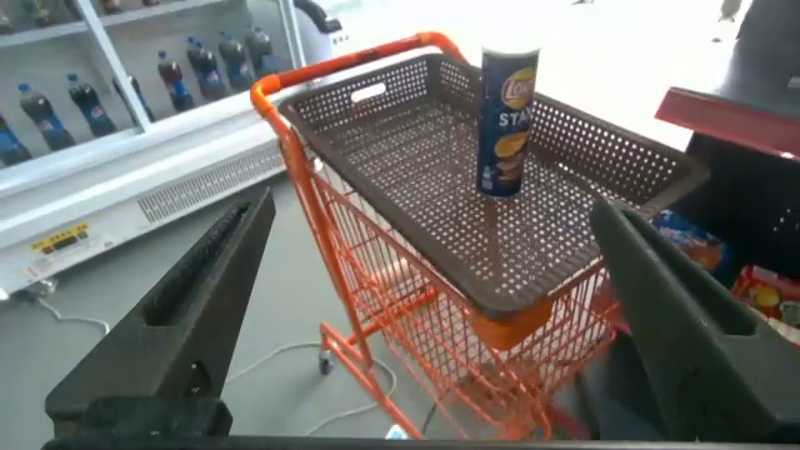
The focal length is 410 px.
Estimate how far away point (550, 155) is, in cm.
48.4
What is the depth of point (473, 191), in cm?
47.7
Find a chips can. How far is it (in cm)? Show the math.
Position in the image: (508, 121)
Opposite edges: (478, 122), (531, 124)
Apparent size = √((531 − 478)² + (124 − 122)²) = 53 px
Physical size ≈ 5.0 cm
Distance from the camera = focal length × physical size ÷ apparent size = 410 × 5.0 ÷ 53 = 38.7 cm
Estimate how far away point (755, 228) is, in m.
0.510
